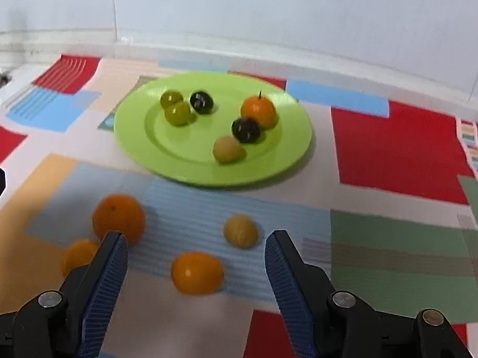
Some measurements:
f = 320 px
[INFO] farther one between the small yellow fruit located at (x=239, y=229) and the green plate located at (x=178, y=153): green plate
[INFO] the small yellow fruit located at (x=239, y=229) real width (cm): 2.6
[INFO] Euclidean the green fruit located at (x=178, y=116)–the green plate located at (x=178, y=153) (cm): 5.0
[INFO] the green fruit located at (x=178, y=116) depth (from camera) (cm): 35.6
